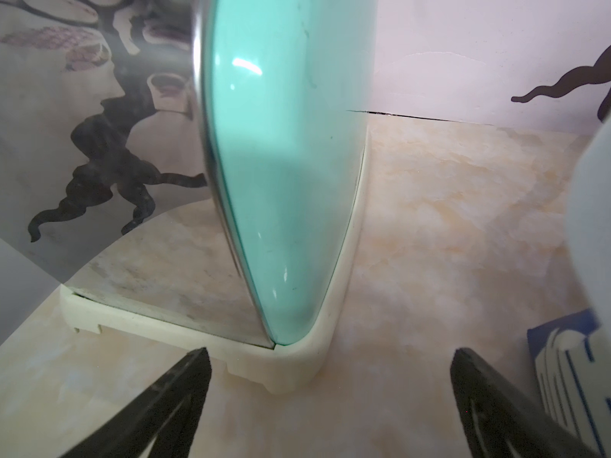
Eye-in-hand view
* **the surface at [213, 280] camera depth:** 102 mm.
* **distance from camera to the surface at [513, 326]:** 169 mm.
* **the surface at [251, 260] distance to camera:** 88 mm.
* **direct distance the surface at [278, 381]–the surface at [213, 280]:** 77 mm.
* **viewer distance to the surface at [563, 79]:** 310 mm.
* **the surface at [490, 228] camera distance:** 224 mm.
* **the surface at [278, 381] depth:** 145 mm.
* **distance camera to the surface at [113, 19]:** 63 mm.
